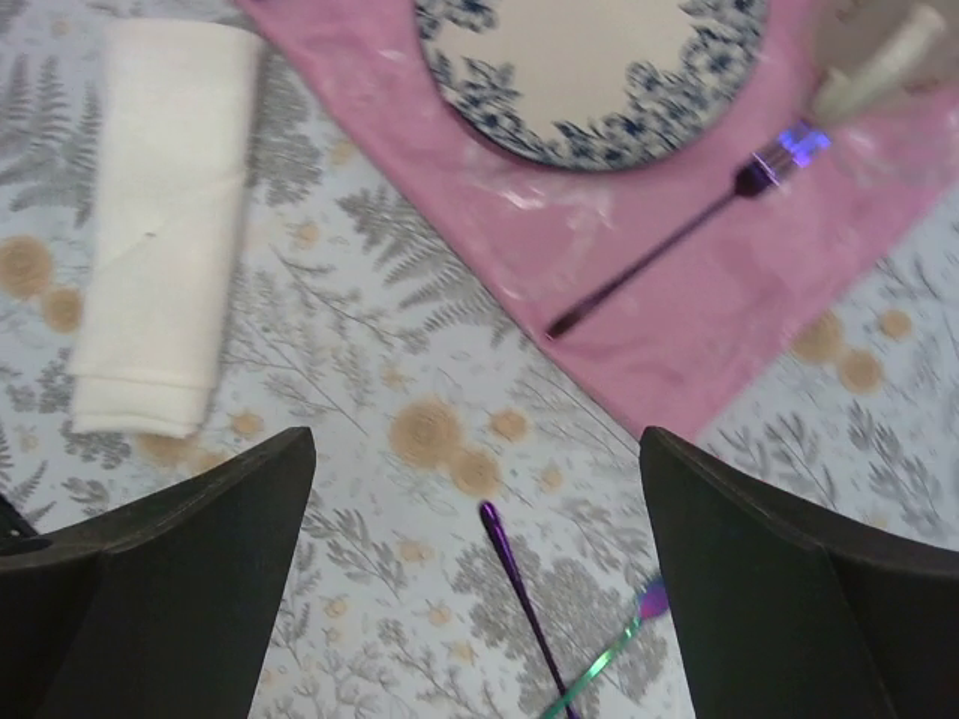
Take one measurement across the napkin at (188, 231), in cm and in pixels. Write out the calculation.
True size ≈ 8.6 cm
Edges: (94, 222), (240, 237)
Size in the image = sqrt((240 - 94)^2 + (237 - 222)^2) = 147 px
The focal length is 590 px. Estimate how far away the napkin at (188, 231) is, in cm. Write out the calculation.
Distance from the camera = focal length * true size / size in the image = 590 * 8.6 / 147 = 34.5 cm
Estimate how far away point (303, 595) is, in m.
0.389
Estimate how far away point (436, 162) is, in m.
0.375
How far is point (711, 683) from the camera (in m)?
0.102
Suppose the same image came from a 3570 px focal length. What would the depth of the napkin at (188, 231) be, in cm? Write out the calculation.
Distance from the camera = focal length * true size / size in the image = 3570 * 8.6 / 147 = 208.9 cm
